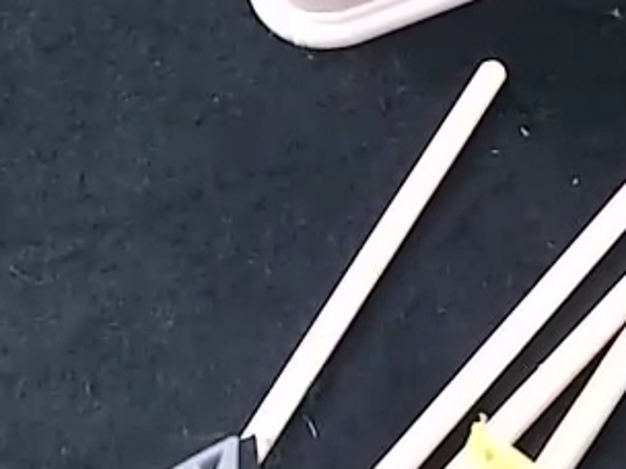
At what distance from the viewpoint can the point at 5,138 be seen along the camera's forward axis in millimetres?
203

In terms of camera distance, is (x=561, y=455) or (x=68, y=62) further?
(x=68, y=62)

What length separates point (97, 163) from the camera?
7.75 inches

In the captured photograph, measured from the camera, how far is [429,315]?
0.563 ft

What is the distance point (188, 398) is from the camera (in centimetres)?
17.1

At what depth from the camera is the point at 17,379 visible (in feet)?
0.58

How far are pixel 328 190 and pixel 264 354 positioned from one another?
0.119 ft

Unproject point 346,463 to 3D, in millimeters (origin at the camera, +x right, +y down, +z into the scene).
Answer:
(6, 40, 161)

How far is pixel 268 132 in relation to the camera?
0.20 metres

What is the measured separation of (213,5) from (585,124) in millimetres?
85

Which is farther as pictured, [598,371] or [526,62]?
[526,62]

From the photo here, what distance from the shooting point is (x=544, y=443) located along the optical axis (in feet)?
0.52

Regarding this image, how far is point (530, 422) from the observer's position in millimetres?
159

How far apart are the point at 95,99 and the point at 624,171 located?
0.360 ft

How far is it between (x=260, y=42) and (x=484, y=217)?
0.06m

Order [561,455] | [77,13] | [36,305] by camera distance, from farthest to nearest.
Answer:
[77,13]
[36,305]
[561,455]

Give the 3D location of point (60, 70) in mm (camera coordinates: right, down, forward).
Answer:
(-55, -36, 209)

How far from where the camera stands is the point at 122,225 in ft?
0.62

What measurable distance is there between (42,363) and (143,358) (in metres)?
0.02

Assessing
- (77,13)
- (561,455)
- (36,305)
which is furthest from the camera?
(77,13)

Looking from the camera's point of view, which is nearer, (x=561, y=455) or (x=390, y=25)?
(x=561, y=455)

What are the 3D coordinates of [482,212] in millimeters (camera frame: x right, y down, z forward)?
(32, -4, 180)
